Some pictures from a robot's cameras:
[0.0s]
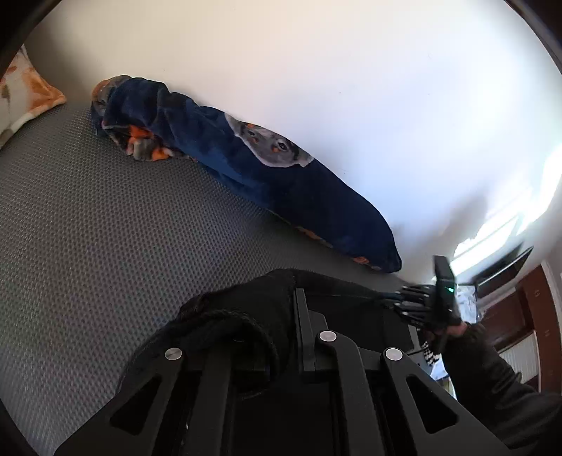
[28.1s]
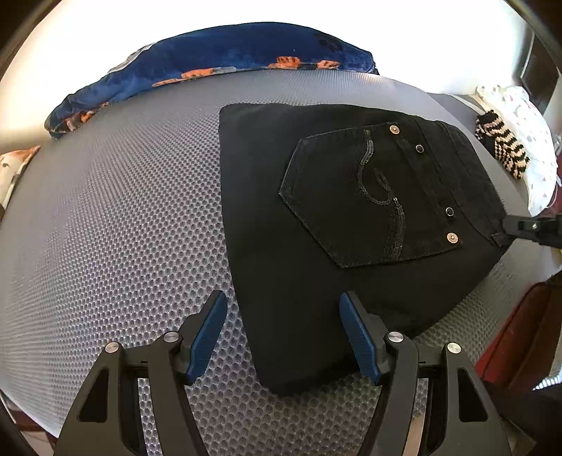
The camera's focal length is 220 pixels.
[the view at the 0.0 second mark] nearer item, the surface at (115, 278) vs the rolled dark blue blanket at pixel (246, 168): The surface at (115, 278)
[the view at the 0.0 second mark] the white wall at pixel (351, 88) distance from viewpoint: 258 mm
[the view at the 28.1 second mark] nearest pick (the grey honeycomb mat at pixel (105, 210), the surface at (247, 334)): The surface at (247, 334)
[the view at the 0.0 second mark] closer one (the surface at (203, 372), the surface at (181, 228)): The surface at (203, 372)
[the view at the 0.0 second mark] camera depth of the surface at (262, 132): 241 mm
